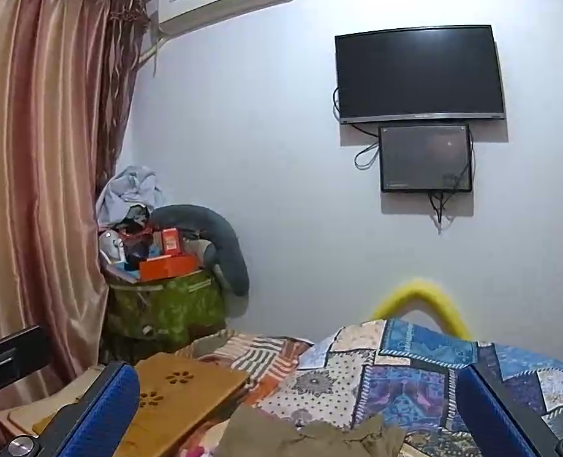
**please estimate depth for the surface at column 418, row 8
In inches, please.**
Looks like 58.4 inches.

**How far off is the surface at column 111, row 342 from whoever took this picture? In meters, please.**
I'd say 1.806 meters.

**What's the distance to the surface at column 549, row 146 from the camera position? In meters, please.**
Its depth is about 1.303 meters.

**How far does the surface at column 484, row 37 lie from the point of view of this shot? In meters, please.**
The depth is 1.320 meters.

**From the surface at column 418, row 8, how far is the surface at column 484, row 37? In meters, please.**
I get 0.348 meters.

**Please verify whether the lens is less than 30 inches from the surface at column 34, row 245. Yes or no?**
No.

